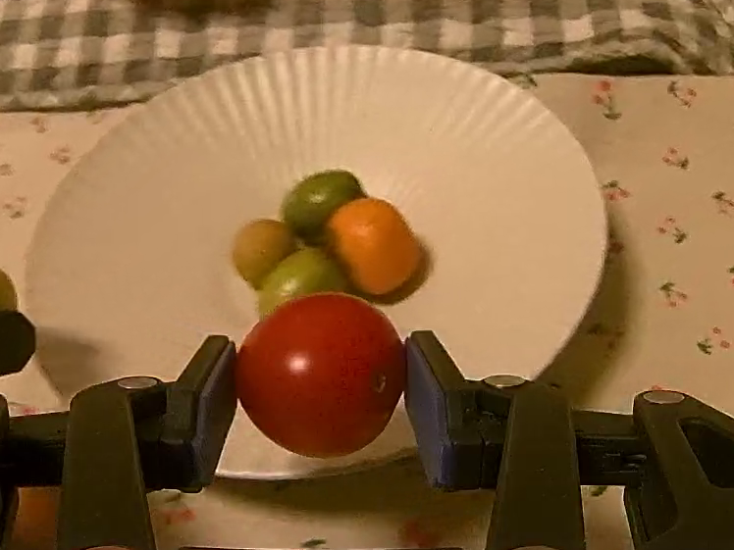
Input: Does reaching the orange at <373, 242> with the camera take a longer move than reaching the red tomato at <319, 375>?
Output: yes
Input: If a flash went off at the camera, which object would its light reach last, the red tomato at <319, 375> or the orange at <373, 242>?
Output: the orange
